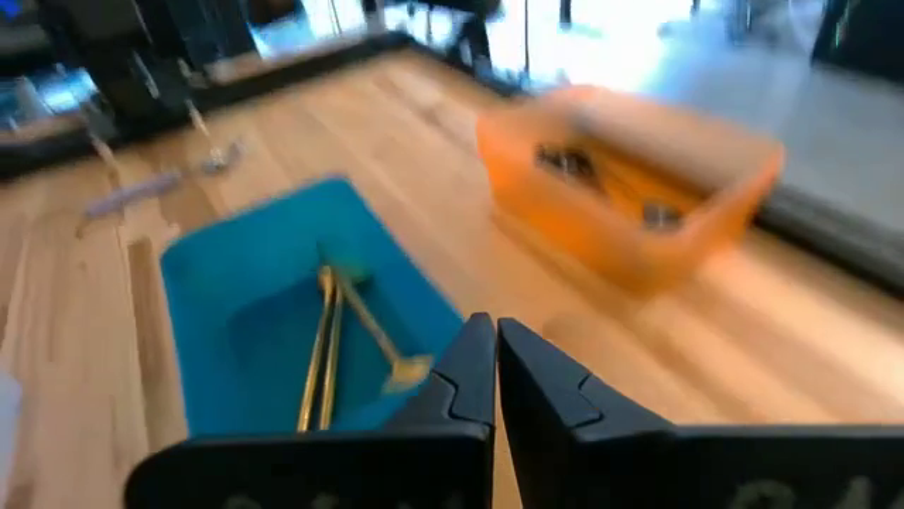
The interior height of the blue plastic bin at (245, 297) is 64 mm.
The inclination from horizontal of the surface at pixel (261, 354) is 2°.
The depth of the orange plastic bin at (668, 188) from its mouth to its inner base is 61 mm.
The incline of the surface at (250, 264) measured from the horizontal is 83°.
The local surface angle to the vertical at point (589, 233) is 6°.
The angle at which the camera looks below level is 43°.
